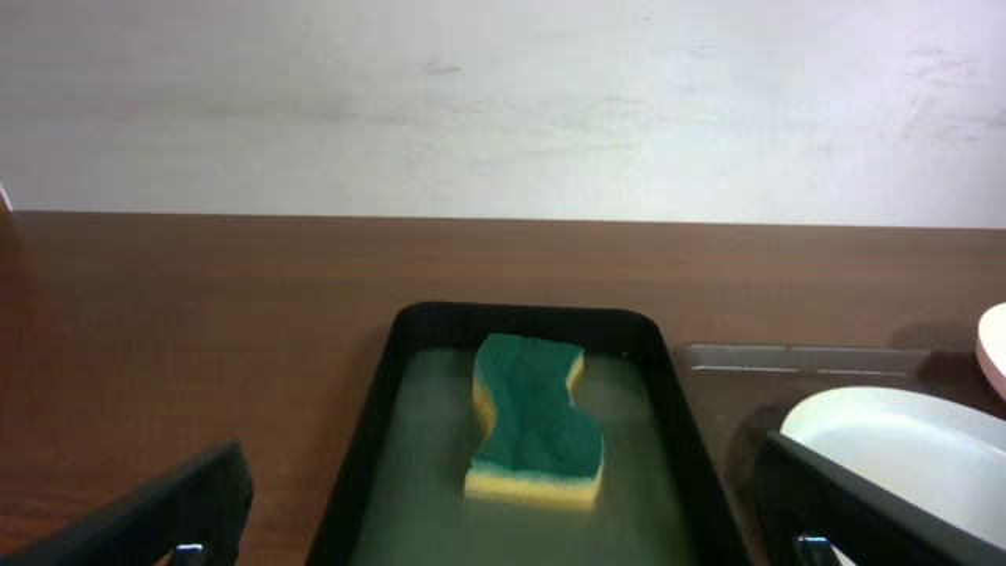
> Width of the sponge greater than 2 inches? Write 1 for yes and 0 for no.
1
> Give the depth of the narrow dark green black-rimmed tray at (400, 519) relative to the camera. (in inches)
10.3
